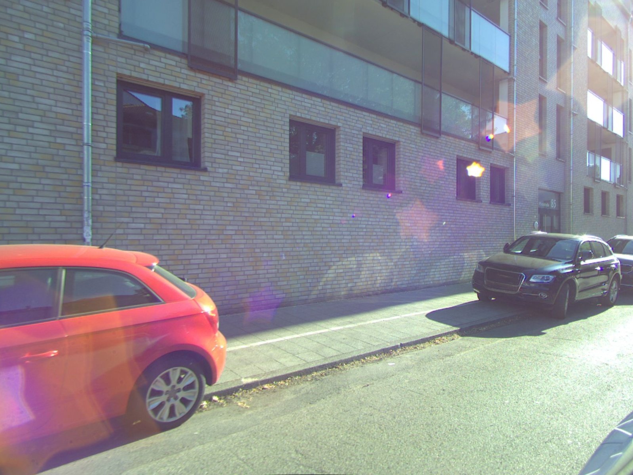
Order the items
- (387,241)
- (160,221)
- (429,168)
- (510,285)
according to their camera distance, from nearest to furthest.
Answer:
(160,221)
(510,285)
(387,241)
(429,168)

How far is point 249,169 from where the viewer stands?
23.6 feet

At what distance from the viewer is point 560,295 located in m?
7.78

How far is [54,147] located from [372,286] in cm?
672

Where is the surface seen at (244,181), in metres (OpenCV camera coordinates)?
(-1.32, -0.98, 7.15)

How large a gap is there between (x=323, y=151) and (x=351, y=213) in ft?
4.91

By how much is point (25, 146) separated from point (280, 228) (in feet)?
13.6

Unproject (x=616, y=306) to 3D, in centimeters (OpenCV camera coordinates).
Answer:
(686, 152, 908)

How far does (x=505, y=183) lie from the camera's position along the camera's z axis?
550 inches

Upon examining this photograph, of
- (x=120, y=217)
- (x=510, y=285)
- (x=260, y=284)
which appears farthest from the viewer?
(x=510, y=285)

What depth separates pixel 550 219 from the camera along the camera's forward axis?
59.3 feet

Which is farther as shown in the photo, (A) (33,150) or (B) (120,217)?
(B) (120,217)

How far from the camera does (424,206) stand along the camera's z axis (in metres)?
10.6

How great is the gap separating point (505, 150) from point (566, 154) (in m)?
5.89

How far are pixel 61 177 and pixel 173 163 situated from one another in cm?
159

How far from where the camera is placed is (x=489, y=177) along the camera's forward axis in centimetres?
1305

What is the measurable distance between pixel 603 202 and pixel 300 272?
19235 millimetres

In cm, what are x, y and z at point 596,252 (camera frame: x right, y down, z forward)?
(638, 33, 902)

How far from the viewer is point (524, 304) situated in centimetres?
872

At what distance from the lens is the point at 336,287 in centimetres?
860

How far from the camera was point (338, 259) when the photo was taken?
869 cm

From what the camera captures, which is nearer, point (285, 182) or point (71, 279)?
point (71, 279)

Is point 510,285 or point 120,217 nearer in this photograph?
point 120,217
